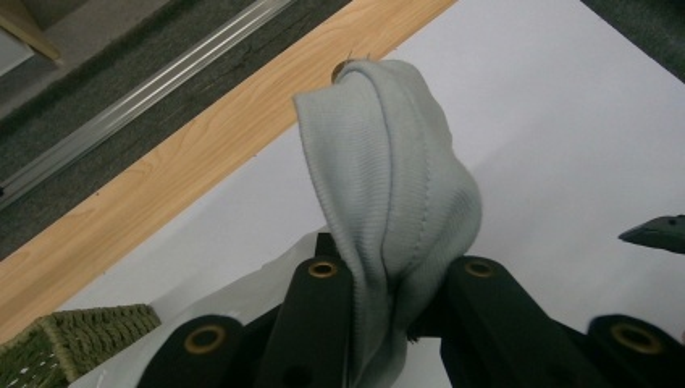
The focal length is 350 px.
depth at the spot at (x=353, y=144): 83 millimeters
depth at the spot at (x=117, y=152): 1085 millimeters
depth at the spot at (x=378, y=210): 79 millimeters
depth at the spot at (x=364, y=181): 81 millimeters
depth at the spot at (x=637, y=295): 322 millimeters
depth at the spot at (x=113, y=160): 1080 millimeters
